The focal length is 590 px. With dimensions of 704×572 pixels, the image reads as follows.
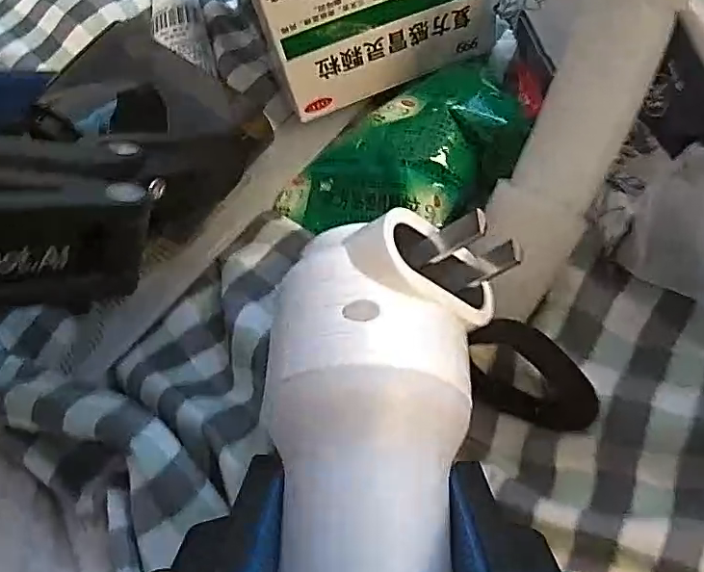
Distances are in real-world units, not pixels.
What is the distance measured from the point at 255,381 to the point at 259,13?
10.1cm

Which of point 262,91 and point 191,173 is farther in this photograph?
point 262,91

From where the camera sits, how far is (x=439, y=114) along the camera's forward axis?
0.154 m

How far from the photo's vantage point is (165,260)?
178mm

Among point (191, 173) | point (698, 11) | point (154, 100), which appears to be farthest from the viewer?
point (154, 100)

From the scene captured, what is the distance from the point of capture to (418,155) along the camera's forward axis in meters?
0.150

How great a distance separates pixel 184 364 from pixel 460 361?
0.079 meters

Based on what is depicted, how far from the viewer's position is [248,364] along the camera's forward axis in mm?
141

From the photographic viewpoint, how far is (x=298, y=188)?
0.588ft

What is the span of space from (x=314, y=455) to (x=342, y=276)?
0.033m

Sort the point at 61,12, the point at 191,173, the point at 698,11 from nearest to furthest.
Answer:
the point at 698,11, the point at 191,173, the point at 61,12

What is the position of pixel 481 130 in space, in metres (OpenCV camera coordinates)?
(0.033, -0.041, 0.149)

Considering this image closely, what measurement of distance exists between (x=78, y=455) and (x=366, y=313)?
79 mm

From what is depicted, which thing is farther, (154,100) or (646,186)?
(154,100)

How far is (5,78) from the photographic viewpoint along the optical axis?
6.16 inches

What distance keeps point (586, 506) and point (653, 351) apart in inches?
1.56

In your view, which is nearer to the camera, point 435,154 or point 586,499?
point 586,499

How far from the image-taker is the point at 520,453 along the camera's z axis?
123 millimetres

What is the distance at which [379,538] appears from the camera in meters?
0.090

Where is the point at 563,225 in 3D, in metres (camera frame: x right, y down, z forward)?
(0.046, -0.013, 0.123)

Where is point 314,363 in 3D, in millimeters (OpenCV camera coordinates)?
(-6, 13, 102)

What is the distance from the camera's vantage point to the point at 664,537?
0.336ft

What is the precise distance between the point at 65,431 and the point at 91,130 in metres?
0.085
